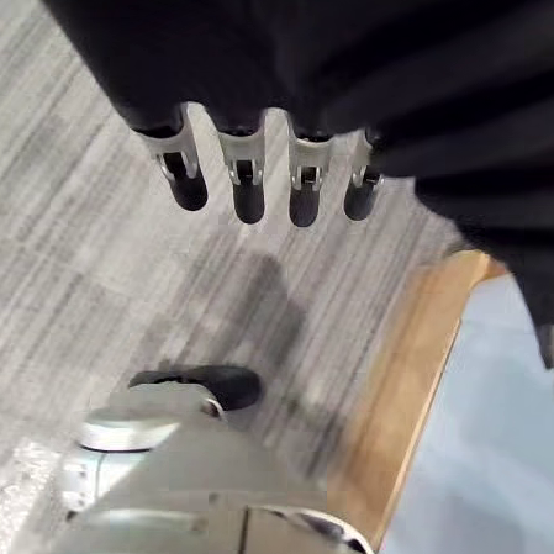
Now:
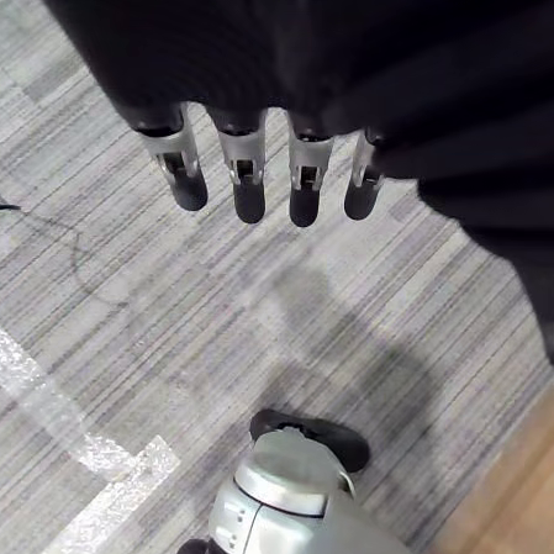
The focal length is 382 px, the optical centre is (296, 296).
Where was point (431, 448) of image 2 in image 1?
[319, 358]
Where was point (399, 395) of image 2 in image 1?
[274, 318]
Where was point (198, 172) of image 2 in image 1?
on the gripper
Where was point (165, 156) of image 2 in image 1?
on the gripper
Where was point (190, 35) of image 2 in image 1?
on the gripper
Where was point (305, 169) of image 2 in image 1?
on the gripper
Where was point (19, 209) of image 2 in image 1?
out of view
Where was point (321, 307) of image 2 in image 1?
[170, 252]
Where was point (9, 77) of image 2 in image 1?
out of view
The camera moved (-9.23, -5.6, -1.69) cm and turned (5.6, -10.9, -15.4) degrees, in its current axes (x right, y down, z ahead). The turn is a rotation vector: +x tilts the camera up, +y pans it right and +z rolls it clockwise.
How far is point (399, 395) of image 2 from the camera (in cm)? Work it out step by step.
In image 1: (274, 318)
Lens distortion: small
Corrected for the turn = (274, 318) rotated by (-5.6, 10.9, 15.4) degrees = (336, 359)
Disparity in x = 336 - 399 = -63 px
Pixels from centre = 336 - 296 = 40 px
Depth = (focal length · move right - pixels from centre · move ahead) / disparity = (382 · (-9.23) - 40 · (-1.69)) / (-63) = (-3525.86 - (-67.6)) / (-63) = -3458.26 / (-63) = 54.9 cm
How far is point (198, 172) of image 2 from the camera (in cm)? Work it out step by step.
In image 1: it moves with the camera, so can't triangulate
Depth ≈ 15.8 cm
